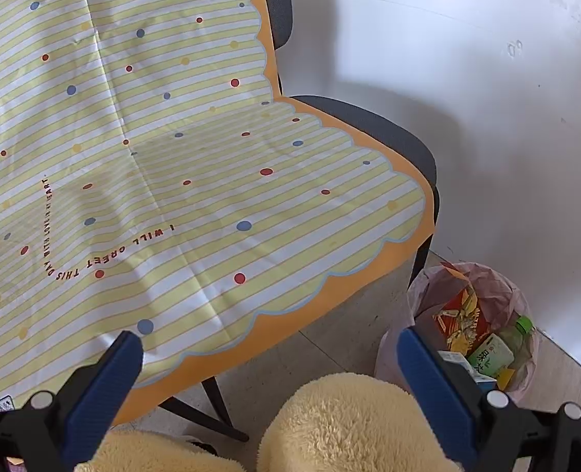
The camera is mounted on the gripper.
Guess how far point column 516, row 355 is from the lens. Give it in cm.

41.0 centimetres

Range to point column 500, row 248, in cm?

70.6 centimetres

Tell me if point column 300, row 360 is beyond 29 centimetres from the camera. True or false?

true

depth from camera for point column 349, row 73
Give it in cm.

75.4 centimetres

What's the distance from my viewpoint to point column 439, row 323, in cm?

43.2 centimetres

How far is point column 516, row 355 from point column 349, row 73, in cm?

75.3 centimetres

